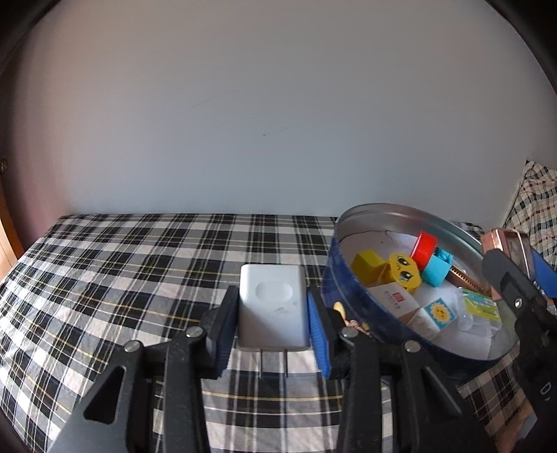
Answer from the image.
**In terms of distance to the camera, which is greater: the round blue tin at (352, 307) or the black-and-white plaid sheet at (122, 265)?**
It would be the black-and-white plaid sheet.

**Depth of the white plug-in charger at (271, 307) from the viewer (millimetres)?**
It's 104 millimetres away.

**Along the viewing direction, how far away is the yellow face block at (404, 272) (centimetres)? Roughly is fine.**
20 centimetres or so.

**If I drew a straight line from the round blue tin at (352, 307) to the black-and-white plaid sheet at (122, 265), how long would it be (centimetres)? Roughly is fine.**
It comes to 28 centimetres.

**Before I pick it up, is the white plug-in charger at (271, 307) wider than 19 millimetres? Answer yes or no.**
Yes

